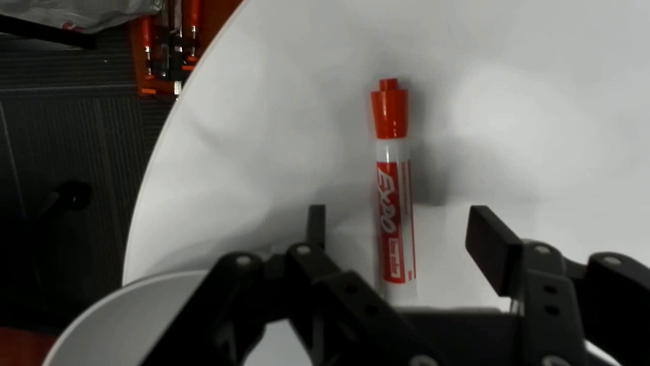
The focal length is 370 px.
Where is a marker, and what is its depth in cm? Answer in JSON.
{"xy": [389, 98], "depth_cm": 17.9}
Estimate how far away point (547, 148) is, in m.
0.194
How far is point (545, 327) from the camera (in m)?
0.080
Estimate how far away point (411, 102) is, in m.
0.190
